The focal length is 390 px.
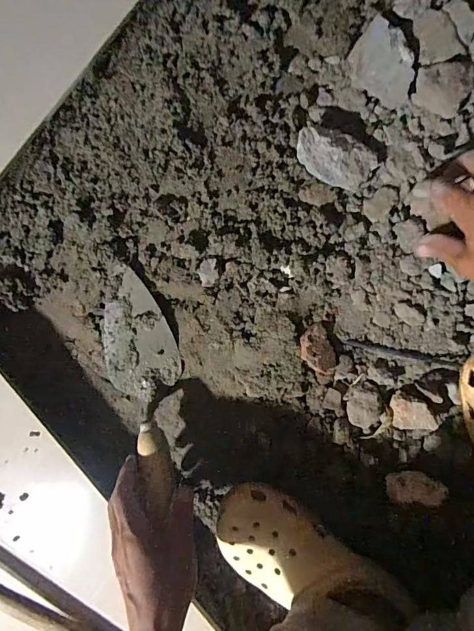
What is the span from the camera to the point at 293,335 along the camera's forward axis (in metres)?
0.44

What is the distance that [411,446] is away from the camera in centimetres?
44.3

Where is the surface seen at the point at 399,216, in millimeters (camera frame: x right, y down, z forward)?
(179, -109, 430)

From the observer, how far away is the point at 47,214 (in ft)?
1.55

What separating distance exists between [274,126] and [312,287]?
0.18 metres

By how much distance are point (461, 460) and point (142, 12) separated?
0.58 metres

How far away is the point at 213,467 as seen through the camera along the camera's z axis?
463 mm

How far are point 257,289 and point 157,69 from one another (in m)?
0.26

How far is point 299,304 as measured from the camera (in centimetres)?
44.2

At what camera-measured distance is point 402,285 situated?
42.6 cm

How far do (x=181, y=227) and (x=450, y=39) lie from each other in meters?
0.33

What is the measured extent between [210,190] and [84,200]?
150mm

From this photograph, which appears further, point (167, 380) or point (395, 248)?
point (167, 380)

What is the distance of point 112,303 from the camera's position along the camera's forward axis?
464 millimetres

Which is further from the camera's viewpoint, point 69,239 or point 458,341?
point 69,239

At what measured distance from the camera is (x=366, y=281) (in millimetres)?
434

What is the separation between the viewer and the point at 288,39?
40.5cm

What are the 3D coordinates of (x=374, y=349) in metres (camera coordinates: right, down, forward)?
(0.155, 0.038, 0.440)

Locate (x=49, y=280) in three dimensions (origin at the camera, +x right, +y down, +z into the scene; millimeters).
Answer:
(-238, -45, 495)

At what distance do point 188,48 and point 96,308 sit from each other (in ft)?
1.00

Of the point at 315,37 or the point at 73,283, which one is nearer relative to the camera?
the point at 315,37
